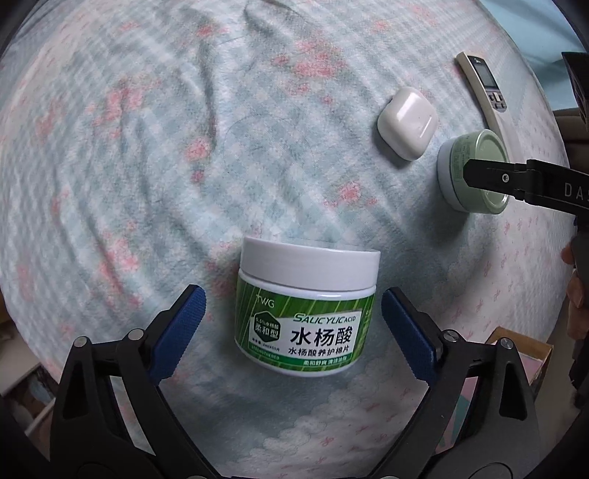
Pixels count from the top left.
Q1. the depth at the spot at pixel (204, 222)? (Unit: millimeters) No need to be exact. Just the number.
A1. 129

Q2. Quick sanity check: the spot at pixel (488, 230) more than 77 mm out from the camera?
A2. yes

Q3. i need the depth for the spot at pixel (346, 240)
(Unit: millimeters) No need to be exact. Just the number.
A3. 145

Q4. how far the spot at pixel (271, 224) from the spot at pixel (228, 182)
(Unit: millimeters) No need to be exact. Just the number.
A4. 37

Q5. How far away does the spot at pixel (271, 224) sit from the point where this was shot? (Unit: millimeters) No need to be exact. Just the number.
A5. 138

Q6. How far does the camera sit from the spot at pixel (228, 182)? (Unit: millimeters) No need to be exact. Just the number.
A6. 131

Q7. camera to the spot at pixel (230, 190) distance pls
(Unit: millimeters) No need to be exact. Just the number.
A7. 132

